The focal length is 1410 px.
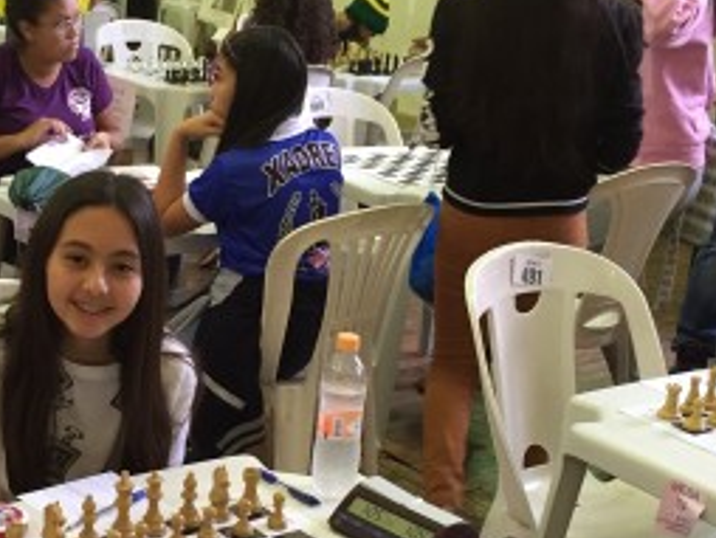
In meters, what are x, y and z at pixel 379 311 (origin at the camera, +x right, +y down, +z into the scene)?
(0.04, 0.10, 3.17)

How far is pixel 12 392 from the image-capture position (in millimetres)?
1854

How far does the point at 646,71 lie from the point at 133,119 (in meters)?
1.86

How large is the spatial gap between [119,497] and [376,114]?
3134 mm

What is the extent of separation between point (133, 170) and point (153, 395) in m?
1.75

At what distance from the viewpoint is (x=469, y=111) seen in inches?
117

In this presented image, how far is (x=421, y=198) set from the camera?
3696 millimetres

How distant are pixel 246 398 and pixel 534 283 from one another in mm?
724

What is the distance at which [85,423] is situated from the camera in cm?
194

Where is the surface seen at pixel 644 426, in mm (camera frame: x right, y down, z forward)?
(435, 244, 2224)

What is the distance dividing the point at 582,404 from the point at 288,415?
3.03 feet

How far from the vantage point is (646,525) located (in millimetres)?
2428

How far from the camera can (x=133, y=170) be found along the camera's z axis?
360 centimetres

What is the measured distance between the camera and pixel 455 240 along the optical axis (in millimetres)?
3079

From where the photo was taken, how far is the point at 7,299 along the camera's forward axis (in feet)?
7.04

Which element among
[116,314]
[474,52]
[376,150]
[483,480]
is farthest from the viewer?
[376,150]

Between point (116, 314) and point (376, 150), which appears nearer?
point (116, 314)

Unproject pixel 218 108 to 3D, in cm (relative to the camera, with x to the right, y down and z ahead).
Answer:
(-31, -35, 313)

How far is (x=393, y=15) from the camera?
7837 millimetres

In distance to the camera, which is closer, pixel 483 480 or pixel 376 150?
pixel 483 480

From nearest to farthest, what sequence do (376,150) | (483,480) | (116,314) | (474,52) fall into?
(116,314)
(474,52)
(483,480)
(376,150)

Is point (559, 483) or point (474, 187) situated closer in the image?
point (559, 483)

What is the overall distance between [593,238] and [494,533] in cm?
144
